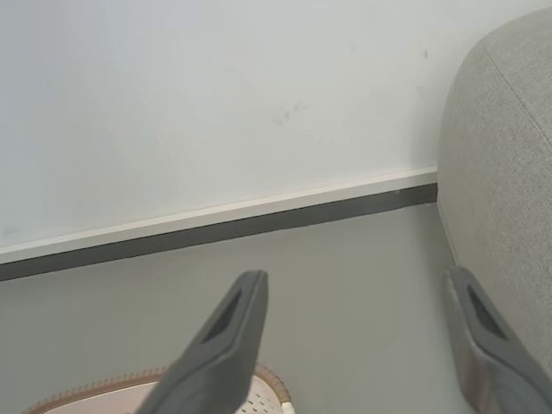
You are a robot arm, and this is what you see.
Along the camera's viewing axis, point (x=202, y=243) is 0.807 meters out.
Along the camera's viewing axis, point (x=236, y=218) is 0.753 meters out.
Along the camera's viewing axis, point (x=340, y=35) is 0.580 meters out.
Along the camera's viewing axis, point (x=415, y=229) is 0.694 meters out.
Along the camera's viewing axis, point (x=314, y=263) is 0.705 meters out.
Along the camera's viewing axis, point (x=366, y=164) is 0.692 meters out.
